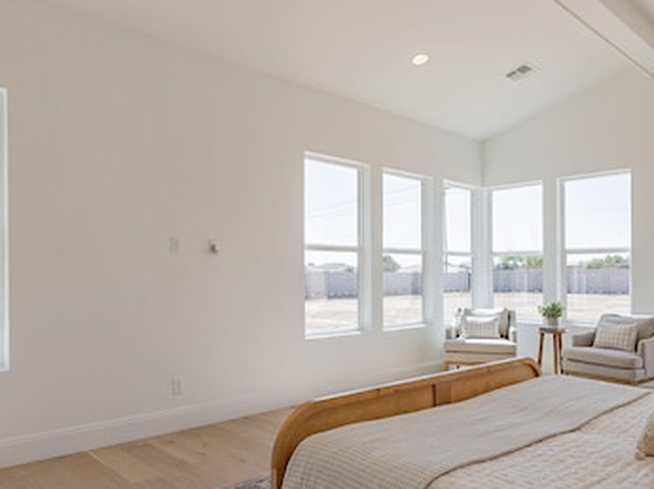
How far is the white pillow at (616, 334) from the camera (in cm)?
503.1
